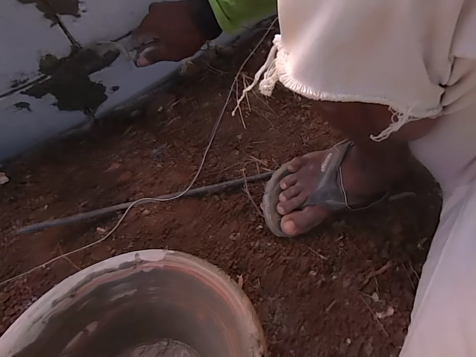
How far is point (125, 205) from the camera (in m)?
0.432
